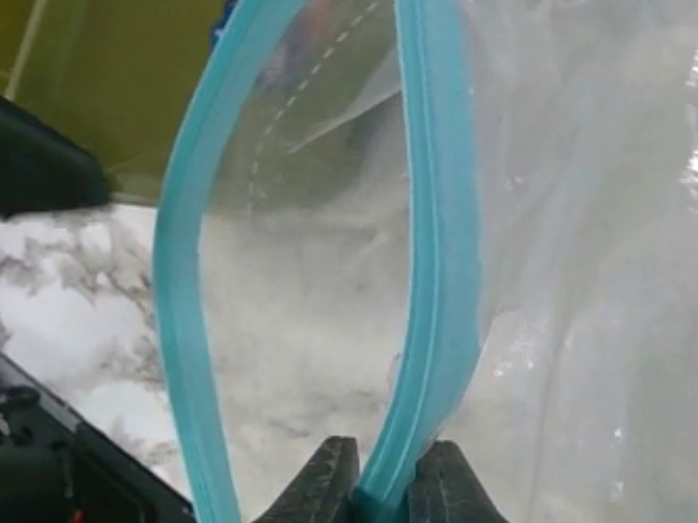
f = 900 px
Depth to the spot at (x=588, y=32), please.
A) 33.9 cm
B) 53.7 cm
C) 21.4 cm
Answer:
A) 33.9 cm
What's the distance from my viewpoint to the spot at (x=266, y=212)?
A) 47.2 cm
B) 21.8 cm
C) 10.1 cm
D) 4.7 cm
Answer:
A) 47.2 cm
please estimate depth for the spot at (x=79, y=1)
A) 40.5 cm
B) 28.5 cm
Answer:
B) 28.5 cm
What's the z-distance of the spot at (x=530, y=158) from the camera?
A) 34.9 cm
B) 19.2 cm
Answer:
A) 34.9 cm
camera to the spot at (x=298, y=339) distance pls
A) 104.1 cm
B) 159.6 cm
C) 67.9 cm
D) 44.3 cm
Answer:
D) 44.3 cm
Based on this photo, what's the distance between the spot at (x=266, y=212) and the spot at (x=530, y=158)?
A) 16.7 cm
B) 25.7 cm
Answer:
A) 16.7 cm
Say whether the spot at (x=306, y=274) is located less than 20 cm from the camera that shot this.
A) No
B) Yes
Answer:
A) No
